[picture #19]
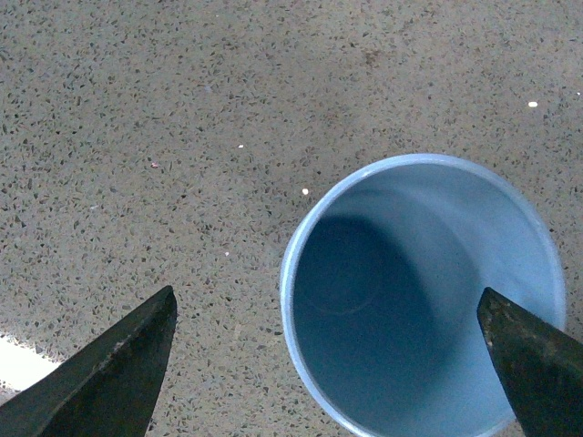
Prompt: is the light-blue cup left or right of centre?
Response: right

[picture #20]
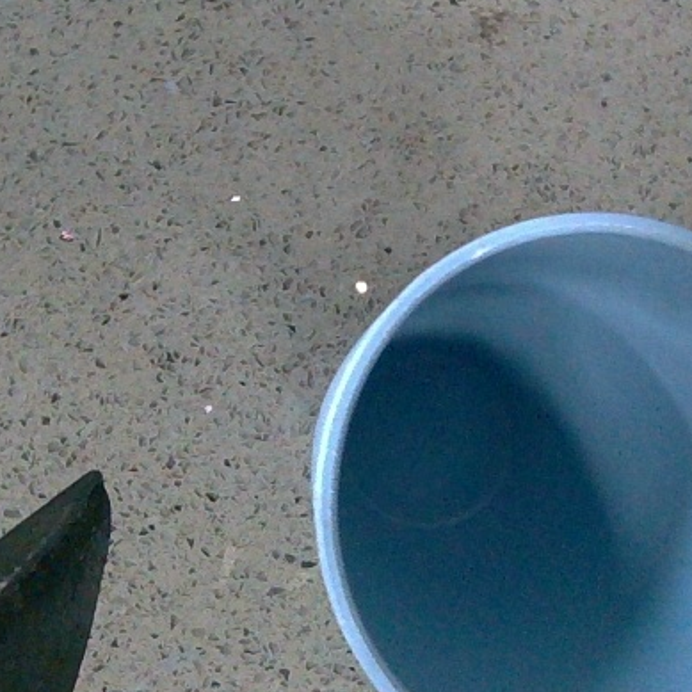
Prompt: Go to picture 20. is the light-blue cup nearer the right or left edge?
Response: right

